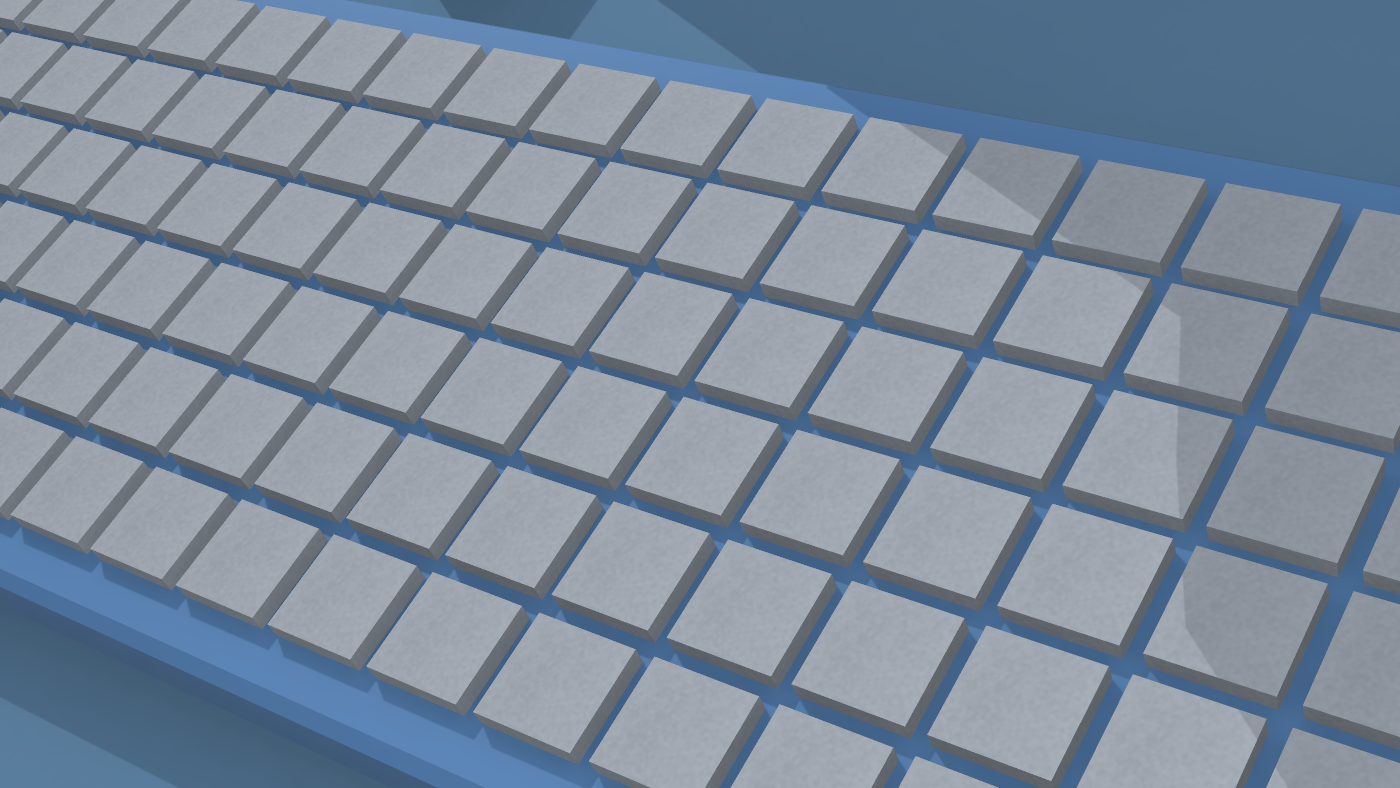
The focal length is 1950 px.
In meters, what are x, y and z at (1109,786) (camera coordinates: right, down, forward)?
(0.046, 0.044, 0.218)

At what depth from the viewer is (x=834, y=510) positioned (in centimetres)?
25.4

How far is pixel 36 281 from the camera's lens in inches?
13.27

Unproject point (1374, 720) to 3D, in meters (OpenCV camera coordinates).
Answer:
(0.074, 0.036, 0.213)

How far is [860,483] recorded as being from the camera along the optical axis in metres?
0.26

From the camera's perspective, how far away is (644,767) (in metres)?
0.24

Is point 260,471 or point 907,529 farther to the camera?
point 260,471

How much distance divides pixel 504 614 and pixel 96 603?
6.9 centimetres

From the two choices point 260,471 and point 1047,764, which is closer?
point 1047,764

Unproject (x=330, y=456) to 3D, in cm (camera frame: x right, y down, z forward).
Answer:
(-5.5, 0.9, 28.8)

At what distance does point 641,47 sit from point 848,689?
0.16 m

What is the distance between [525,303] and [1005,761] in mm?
110

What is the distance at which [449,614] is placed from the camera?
0.26 metres

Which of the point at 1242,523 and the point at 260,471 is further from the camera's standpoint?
the point at 260,471

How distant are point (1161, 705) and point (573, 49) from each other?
6.57 inches

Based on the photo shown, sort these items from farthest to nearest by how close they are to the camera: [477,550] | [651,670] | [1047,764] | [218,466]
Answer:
[218,466]
[477,550]
[651,670]
[1047,764]

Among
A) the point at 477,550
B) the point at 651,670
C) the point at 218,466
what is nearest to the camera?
the point at 651,670

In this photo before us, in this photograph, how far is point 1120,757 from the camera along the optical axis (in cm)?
22.0

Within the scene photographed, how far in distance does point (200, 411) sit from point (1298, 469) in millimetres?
167

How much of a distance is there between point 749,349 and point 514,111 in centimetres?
7.5

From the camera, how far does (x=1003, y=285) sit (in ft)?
0.89

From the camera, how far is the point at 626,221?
301 millimetres

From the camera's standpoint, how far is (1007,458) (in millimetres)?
251
